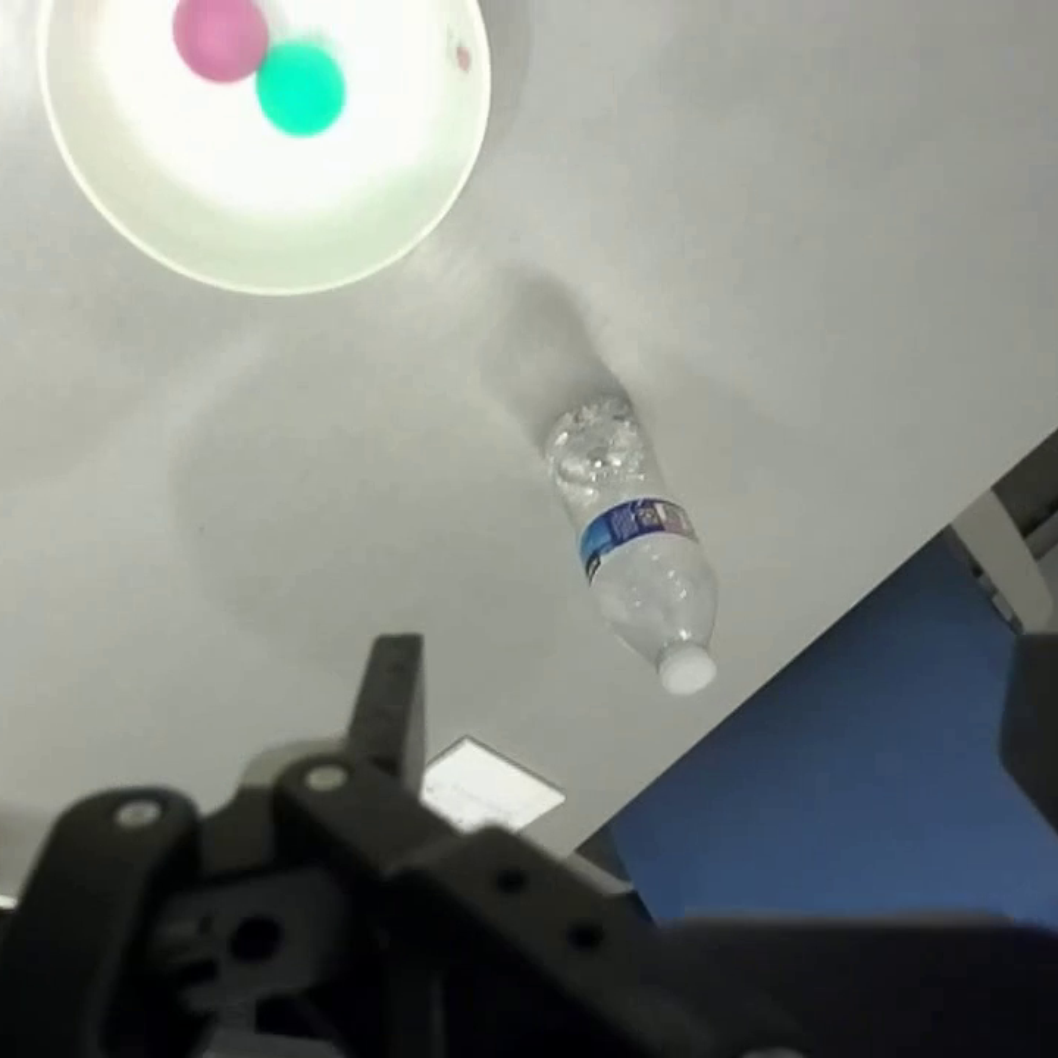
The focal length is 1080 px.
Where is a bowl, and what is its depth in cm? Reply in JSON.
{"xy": [271, 210], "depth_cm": 51.5}
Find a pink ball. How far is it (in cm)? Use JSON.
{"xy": [212, 46], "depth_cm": 45.3}
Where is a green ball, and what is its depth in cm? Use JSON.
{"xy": [297, 78], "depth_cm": 46.8}
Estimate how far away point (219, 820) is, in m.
0.116
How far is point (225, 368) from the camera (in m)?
0.598
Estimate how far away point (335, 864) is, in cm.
10.6
